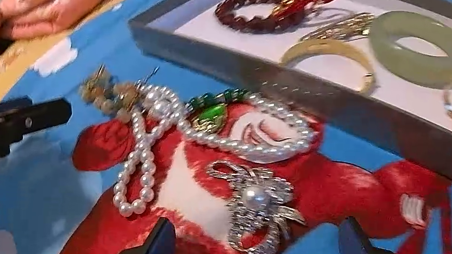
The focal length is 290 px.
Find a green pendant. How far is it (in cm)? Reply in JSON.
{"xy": [211, 118], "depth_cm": 17.2}
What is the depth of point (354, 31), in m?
0.211
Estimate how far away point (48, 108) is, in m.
0.155
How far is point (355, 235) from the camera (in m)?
0.097
